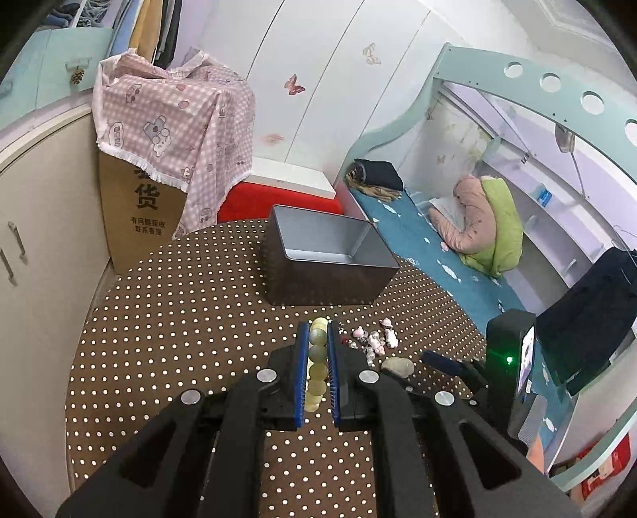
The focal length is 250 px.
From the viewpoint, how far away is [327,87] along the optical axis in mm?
1178

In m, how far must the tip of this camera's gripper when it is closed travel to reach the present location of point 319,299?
0.144

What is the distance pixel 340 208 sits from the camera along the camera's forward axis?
4.715 ft

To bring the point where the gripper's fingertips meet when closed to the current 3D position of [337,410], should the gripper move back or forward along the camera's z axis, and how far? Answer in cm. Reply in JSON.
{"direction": "back", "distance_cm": 6.4}

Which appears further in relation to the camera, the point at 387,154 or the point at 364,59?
the point at 387,154

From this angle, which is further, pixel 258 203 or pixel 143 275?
pixel 258 203

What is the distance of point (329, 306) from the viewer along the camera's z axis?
0.291 metres

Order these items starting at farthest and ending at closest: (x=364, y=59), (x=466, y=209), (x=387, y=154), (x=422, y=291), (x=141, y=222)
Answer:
(x=387, y=154)
(x=466, y=209)
(x=364, y=59)
(x=141, y=222)
(x=422, y=291)

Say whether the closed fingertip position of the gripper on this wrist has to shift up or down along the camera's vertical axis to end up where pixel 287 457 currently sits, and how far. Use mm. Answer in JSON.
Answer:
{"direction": "down", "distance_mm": 116}

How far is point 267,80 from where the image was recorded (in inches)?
42.25

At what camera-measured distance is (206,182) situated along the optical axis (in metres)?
0.643

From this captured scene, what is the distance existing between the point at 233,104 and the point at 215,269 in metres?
0.726

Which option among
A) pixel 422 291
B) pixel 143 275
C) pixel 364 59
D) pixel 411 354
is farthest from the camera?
pixel 364 59

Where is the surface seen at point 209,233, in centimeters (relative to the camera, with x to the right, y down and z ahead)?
(-14.6, -4.5, 30.2)

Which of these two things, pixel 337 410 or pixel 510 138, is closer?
pixel 337 410

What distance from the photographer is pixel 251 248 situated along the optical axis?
1.028 feet

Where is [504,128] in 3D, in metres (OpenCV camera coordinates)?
(1.610, -1.211, 1.428)

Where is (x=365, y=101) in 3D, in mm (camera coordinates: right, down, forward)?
(288, -1041, 1276)

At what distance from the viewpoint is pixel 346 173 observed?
5.097ft

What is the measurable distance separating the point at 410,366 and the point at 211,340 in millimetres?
215

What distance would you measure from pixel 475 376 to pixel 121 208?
3.579ft

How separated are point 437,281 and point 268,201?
3.082 ft

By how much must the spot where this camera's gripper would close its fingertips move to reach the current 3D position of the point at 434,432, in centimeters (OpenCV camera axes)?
(3.3, 1.3, -7.8)

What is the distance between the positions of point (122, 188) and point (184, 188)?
306mm

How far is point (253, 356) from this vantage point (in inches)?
8.27

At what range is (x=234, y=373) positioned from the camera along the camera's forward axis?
0.623 feet

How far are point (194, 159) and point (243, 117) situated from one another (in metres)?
0.450
